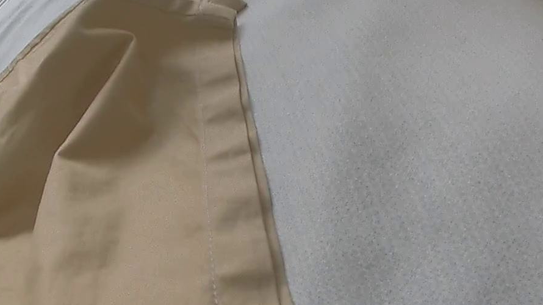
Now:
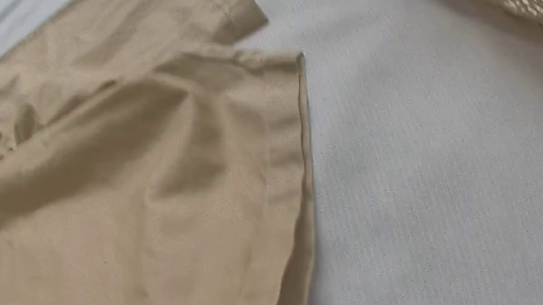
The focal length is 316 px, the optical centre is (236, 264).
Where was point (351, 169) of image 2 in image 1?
[384, 149]
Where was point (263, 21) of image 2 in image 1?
[242, 6]
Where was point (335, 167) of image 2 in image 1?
[362, 150]
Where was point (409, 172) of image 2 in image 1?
[466, 143]
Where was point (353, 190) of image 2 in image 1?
[393, 176]
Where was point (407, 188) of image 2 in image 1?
[467, 165]
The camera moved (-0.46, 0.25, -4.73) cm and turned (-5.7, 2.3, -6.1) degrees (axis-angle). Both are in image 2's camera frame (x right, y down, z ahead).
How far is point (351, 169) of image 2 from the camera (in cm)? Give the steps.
Match in image 1: (384, 149)
Lens distortion: too large to triangulate
Depth ≈ 14.2 cm
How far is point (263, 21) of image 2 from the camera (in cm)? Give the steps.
Match in image 1: (242, 6)
Lens distortion: too large to triangulate
Depth ≈ 18.5 cm
